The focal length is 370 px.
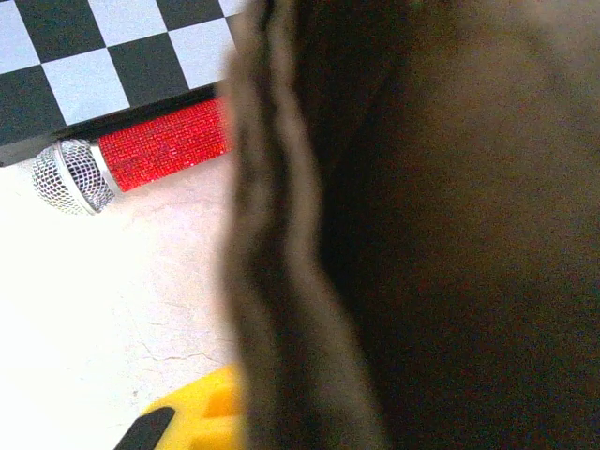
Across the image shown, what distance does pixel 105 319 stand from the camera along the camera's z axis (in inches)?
10.63

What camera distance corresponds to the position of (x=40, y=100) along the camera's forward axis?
22.3 centimetres

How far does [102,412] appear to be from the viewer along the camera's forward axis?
10.62 inches

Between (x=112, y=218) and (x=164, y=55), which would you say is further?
(x=112, y=218)

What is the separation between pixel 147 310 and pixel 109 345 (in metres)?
0.037

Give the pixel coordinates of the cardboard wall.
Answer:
(310, 282)

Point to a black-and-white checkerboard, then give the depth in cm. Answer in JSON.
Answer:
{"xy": [84, 56], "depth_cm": 22.9}

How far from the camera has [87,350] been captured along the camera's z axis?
0.267m

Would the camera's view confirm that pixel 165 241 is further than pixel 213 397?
Yes

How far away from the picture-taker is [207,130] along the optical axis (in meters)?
0.250

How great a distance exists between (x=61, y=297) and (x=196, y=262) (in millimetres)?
98

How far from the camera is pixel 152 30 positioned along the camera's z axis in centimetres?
23.8

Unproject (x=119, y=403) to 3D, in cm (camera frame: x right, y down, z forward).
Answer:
(-13.1, 13.3, 27.2)

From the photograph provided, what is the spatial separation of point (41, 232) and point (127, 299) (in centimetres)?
7.6

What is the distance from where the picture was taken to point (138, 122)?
9.70 inches

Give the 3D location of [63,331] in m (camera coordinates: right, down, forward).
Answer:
(-0.167, 0.076, 0.264)

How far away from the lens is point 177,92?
0.241 m

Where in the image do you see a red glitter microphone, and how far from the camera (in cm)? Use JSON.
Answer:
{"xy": [159, 149], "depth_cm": 24.1}

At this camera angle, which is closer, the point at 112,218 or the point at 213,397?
the point at 213,397

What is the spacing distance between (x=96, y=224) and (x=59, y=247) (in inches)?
1.17
